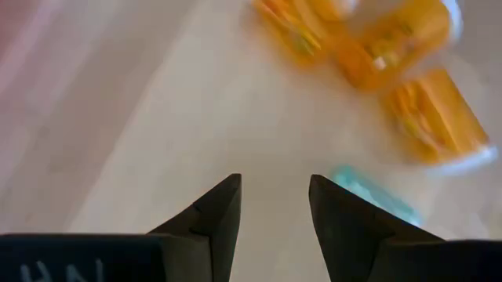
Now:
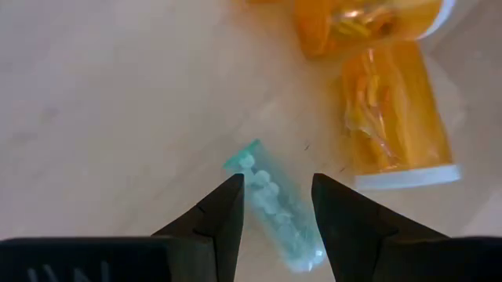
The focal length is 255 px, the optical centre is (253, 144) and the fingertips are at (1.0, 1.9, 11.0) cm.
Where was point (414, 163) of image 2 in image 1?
[461, 149]
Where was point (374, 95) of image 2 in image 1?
[414, 102]
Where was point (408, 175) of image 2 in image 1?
[459, 159]
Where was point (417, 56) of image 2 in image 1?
[442, 68]
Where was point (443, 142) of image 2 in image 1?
[477, 128]
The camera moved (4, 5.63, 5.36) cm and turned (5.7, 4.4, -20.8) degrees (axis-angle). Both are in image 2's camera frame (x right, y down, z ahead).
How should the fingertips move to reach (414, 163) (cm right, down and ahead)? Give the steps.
Same point in image 1: (461, 149)
Lens distortion: small
Without the rotation = (461, 149) rotated by (-5.7, -4.4, 20.8) degrees = (416, 241)
Shift in y = 241 - 163 = 78 px
Pixels from centre = 241 - 144 = 97 px
Depth = (focal length · move down - pixels from centre · move ahead) / shift = (255 · 5.63 - 97 · 5.36) / 78 = (1435.65 - 519.92) / 78 = 915.73 / 78 = 11.7 cm
Right of the camera = (x - centre x) · depth / focal length = (414 - 253) · 11.7 / 255 = 7.4 cm
Down from the camera = (y - centre y) · depth / focal length = (163 - 144) · 11.7 / 255 = 0.9 cm
From the fingertips = (right, down, depth) - fingertips = (7.4, 0.9, 11.7) - (1.0, 1.9, 11.0) = (6.4, -1.0, 0.7) cm
Would the fingertips close on that exact spot? no
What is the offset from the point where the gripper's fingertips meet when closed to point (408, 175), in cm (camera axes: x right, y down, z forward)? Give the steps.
Same point in image 1: (459, 159)
Lens distortion: small
Without the rotation = (459, 159) rotated by (-5.7, -4.4, 20.8) degrees = (411, 250)
Shift in y = 250 - 175 = 75 px
Pixels from centre = 250 - 144 = 106 px
Depth = (focal length · move down - pixels from centre · move ahead) / shift = (255 · 5.63 - 106 · 5.36) / 75 = (1435.65 - 568.16) / 75 = 867.49 / 75 = 11.6 cm
Right of the camera = (x - centre x) · depth / focal length = (408 - 253) · 11.6 / 255 = 7.1 cm
Down from the camera = (y - centre y) · depth / focal length = (175 - 144) · 11.6 / 255 = 1.4 cm
From the fingertips = (right, down, depth) - fingertips = (7.1, 1.4, 11.6) - (1.0, 1.9, 11.0) = (6.1, -0.5, 0.6) cm
Would the fingertips close on that exact spot? no
